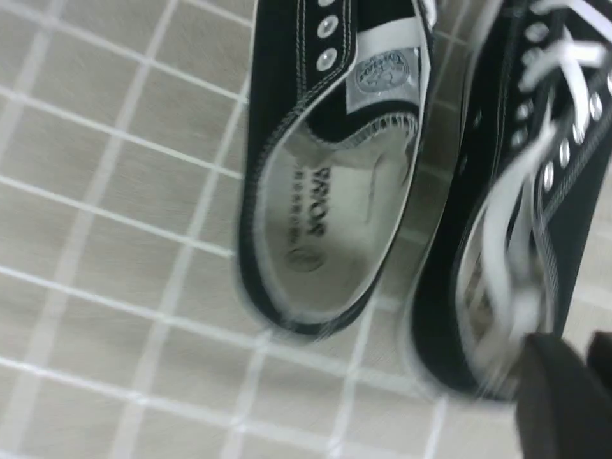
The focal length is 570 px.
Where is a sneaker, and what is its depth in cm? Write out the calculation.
Position in the image: (555, 48)
Edges: (454, 174), (594, 207)
Size in the image = √((594 - 454)² + (207 - 174)²) = 144 px
Real size ≈ 6.6 cm
Distance from the camera = focal length · real size / size in the image = 570 · 6.6 / 144 = 26.1 cm
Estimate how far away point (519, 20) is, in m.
0.270
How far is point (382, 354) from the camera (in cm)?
29.6
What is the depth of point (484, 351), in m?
0.246
